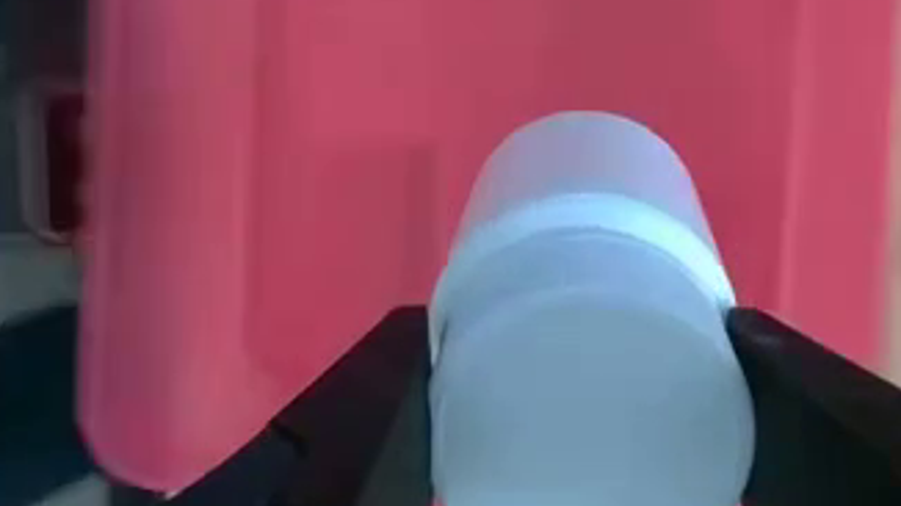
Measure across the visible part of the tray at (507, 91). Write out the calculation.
Physical size ≈ 21.3 cm
Endpoints: (89, 91), (891, 91)
Size in the image = 891 - 89 = 802 px
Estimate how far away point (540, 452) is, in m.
0.090
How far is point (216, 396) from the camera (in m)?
0.277
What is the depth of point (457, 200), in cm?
27.1
